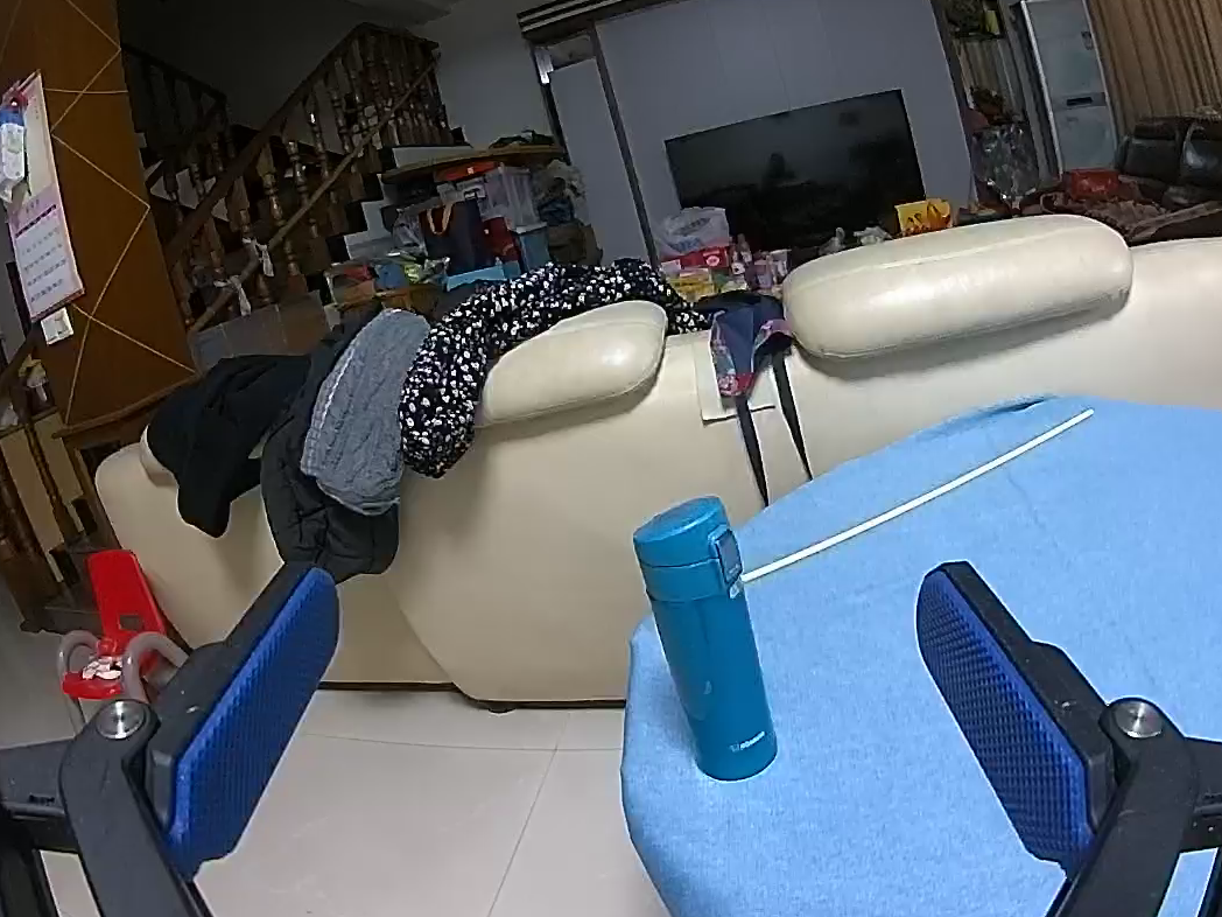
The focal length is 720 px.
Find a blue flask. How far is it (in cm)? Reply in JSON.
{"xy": [706, 637], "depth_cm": 44.1}
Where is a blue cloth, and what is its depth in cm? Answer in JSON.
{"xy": [1147, 615], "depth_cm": 46.9}
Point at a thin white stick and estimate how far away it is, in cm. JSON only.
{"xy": [918, 499], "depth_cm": 78.6}
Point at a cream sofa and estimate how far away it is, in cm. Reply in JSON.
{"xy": [857, 406], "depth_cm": 98.1}
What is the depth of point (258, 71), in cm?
430.0
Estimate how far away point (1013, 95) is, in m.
4.25
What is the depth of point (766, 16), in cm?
447.7
